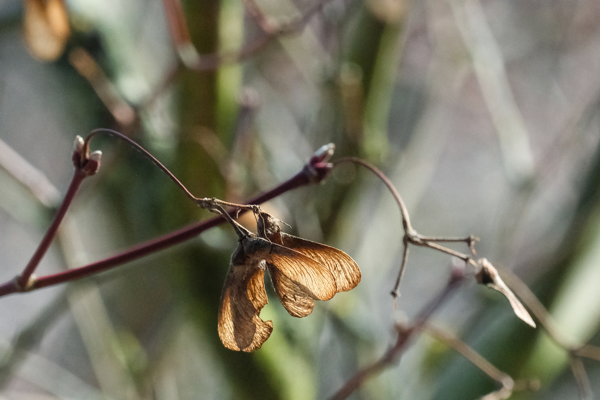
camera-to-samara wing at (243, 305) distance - 15.1 cm
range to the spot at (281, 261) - 15.1 cm
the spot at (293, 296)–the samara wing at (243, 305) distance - 1.3 cm
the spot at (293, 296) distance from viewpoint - 15.1 cm
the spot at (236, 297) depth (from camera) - 15.2 cm
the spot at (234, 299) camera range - 15.2 cm
